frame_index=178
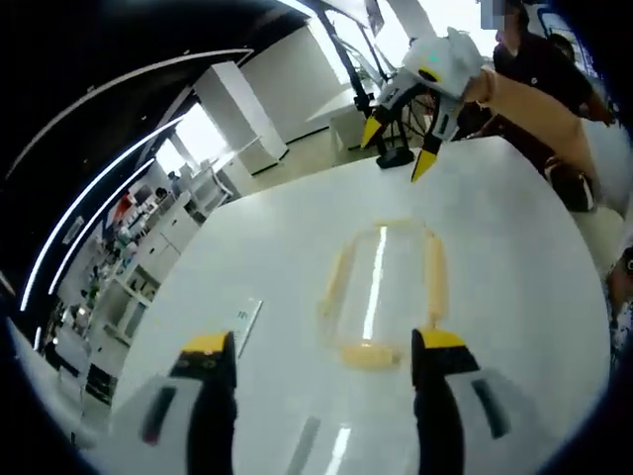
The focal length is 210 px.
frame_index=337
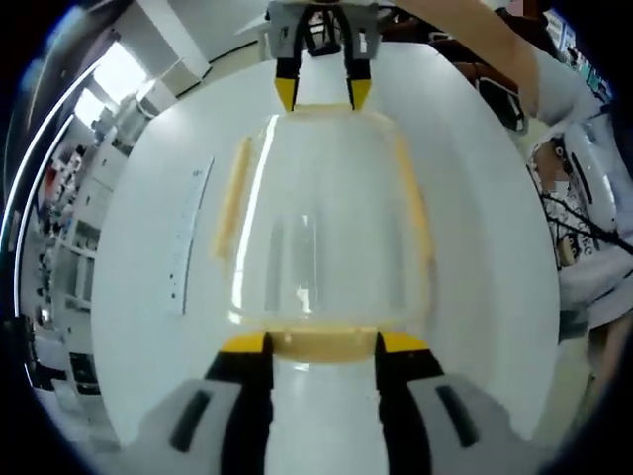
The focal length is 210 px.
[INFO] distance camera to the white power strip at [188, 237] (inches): 12
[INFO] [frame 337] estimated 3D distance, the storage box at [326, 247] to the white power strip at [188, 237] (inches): 10
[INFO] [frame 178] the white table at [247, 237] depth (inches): 22
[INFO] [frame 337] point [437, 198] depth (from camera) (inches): 9
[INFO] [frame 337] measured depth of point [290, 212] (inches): 8
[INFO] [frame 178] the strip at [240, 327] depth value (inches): 13
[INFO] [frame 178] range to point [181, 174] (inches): 160
